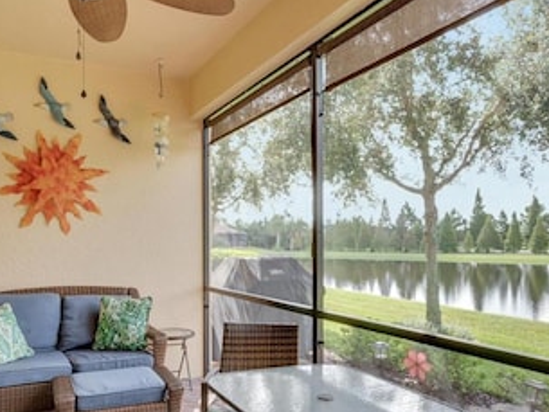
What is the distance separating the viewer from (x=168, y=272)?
454 cm

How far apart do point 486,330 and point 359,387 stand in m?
0.59

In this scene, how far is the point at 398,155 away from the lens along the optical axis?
2.58 metres

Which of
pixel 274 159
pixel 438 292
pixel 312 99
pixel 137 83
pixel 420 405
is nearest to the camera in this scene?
pixel 420 405

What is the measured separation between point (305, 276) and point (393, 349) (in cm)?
97

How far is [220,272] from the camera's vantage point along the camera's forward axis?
458cm

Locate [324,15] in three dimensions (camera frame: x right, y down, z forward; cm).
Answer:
(27, -105, 275)

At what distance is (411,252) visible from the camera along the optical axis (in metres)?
2.44

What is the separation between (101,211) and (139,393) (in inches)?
78.1

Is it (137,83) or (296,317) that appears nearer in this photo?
(296,317)

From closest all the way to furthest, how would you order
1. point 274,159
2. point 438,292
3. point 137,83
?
point 438,292 → point 274,159 → point 137,83

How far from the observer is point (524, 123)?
1.96m

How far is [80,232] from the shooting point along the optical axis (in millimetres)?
4184

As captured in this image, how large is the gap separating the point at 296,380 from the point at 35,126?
10.9 feet

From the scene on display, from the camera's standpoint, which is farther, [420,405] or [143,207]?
[143,207]

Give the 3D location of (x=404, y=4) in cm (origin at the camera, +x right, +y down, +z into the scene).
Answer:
(63, -98, 247)

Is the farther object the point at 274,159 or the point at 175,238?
the point at 175,238

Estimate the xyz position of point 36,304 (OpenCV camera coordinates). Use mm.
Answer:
(-1949, 819, 3637)

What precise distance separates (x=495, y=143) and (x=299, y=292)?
1757mm

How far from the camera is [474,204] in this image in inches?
83.6

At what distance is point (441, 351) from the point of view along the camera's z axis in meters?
2.19

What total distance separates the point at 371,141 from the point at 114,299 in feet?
7.95

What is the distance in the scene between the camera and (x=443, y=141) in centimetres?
232
